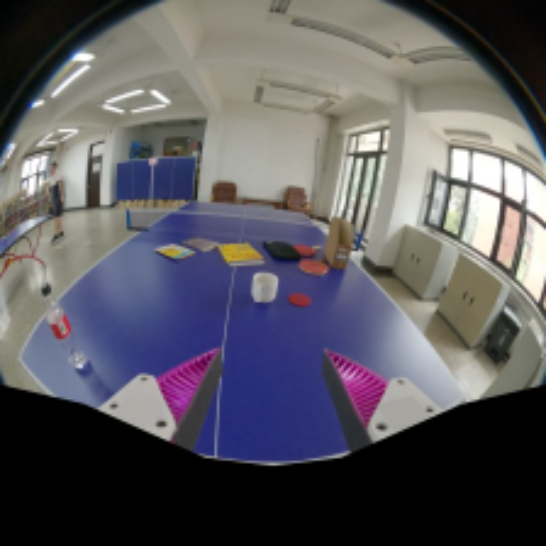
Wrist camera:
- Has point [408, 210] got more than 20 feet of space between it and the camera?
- nope
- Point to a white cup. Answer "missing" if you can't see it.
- [264, 286]
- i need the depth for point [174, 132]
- about 21.9 feet
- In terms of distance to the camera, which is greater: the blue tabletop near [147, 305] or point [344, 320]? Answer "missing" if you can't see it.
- point [344, 320]
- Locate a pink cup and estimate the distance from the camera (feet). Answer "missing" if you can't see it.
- missing
